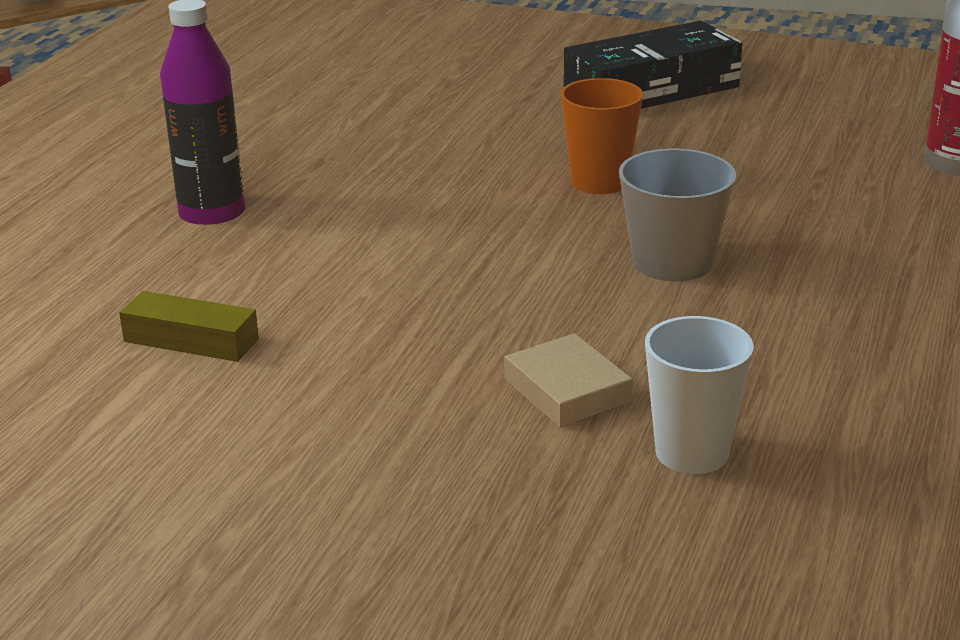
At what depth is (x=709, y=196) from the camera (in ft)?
3.818

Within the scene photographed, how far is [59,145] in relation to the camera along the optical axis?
1.465 meters

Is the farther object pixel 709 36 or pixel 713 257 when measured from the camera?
pixel 709 36

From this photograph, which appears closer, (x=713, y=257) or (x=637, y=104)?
(x=713, y=257)

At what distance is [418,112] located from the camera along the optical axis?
1519mm

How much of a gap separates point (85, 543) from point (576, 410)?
332 mm

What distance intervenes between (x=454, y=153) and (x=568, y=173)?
115 millimetres

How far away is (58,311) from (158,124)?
0.367m

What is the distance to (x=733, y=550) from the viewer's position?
3.026 feet

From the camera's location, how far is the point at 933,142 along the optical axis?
4.510ft

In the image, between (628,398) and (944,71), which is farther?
(944,71)

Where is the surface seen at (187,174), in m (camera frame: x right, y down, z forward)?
(-0.247, -0.123, 1.292)

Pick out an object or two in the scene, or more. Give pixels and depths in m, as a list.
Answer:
- box [568,379]: 1.053 m
- bottle [200,120]: 1.265 m

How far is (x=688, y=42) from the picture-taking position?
1.535 m

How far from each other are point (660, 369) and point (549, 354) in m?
0.144

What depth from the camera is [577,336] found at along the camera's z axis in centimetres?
110.2

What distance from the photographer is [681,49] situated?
1518 millimetres

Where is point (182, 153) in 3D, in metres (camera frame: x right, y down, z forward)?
(-0.250, -0.140, 1.283)
